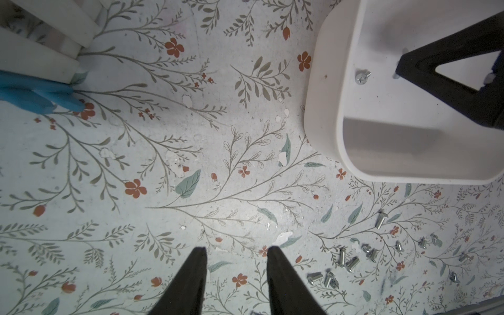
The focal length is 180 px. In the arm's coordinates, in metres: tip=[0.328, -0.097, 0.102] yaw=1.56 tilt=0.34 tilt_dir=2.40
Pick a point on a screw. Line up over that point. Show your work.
Screw: at (382, 215)
Going straight down, the gripper lands at: (220, 185)
Offset right in the image ≈ 0.225 m
Offset up in the image ≈ -0.060 m
Image right, in the arm's axes = (cos(yaw), sin(yaw)) = (cos(1.56), sin(1.56)) = (0.011, 1.000)
Image up, in the arm's axes = (-sin(yaw), cos(yaw)) = (-1.000, 0.011)
Move = offset right × image right + offset up × image up = 0.225 × (0.011, 1.000) + (-0.060) × (-1.000, 0.011) = (0.062, 0.224) m
Target = tip + move = (0.328, -0.097) + (0.062, 0.224) = (0.390, 0.127) m
Distance to move = √(0.062² + 0.224²) = 0.232 m
Already lined up (within 0.02 m)? 0.232 ≥ 0.02, so no
